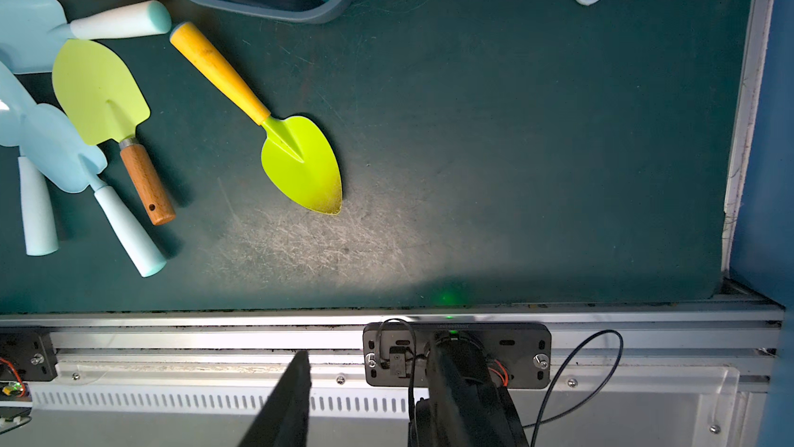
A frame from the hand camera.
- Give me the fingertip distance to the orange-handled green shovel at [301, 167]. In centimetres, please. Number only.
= 25
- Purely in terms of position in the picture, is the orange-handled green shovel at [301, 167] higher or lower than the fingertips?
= higher
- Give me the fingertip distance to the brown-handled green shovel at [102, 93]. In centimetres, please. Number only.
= 39
